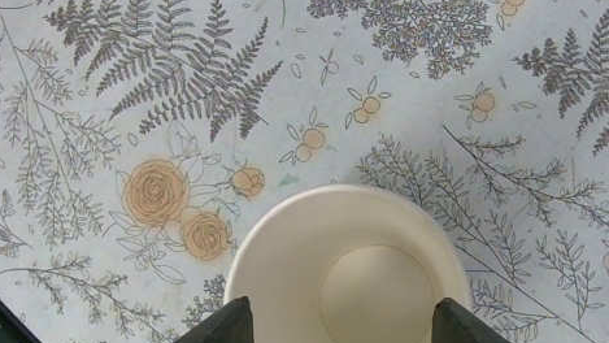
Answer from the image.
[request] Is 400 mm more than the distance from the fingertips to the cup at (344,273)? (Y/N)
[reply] Y
